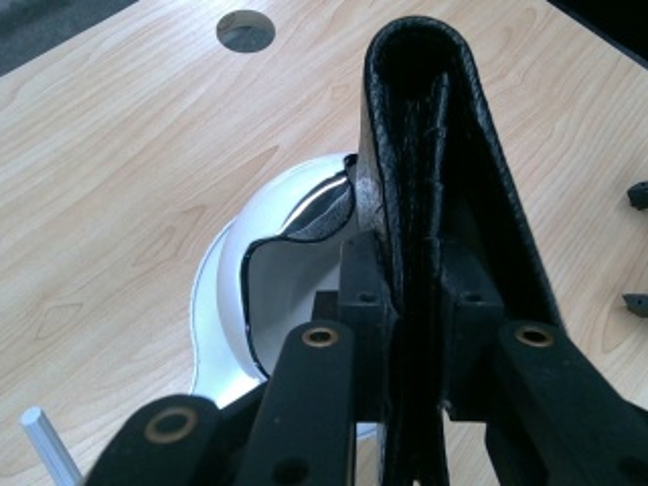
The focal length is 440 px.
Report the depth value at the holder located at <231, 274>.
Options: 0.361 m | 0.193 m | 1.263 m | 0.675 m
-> 0.193 m
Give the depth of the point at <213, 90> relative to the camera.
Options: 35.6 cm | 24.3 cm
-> 35.6 cm
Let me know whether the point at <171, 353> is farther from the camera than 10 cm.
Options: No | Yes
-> Yes
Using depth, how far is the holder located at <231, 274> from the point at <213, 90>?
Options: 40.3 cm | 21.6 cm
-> 21.6 cm
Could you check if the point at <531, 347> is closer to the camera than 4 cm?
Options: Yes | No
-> No
